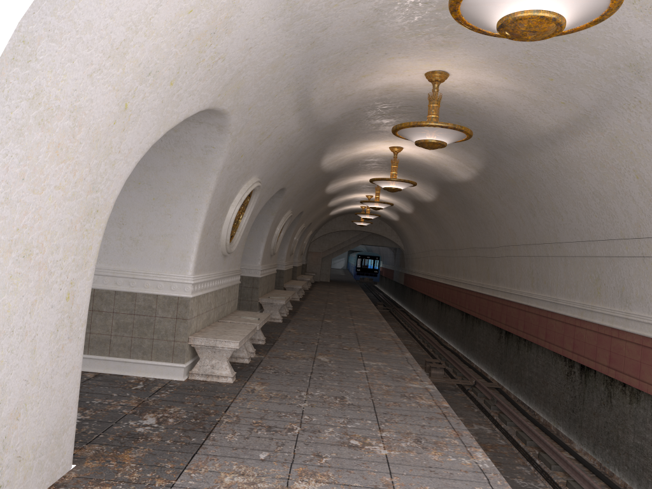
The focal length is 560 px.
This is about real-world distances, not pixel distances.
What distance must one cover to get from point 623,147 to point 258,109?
4.14 m

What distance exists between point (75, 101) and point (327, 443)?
3389 mm

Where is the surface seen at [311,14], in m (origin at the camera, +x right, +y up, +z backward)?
(-0.12, 1.88, -4.62)

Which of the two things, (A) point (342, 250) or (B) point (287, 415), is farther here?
(A) point (342, 250)

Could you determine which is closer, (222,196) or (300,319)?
(222,196)

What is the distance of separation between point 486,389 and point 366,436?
7043 millimetres

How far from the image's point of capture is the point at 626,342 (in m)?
7.48

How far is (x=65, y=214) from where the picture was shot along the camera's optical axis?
10.9 ft

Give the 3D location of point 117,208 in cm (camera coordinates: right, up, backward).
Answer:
(-243, 42, -659)

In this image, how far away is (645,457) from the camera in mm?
6962

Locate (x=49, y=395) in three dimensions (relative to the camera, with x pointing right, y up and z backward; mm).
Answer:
(-1696, -929, -3469)

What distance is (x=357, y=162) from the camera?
13.6 metres

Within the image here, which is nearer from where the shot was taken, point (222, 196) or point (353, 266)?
point (222, 196)

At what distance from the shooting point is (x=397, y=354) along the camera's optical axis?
32.3ft

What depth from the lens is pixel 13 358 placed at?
3.03m

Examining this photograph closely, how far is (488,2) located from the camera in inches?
131

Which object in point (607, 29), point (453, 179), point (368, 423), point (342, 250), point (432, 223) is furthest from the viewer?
point (342, 250)

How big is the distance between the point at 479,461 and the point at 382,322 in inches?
386

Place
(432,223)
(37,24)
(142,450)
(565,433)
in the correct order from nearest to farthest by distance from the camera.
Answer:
(37,24) < (142,450) < (565,433) < (432,223)

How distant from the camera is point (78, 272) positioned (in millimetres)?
3660

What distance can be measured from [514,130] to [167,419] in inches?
244

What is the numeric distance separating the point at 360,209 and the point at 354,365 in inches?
799

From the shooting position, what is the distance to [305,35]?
196 inches
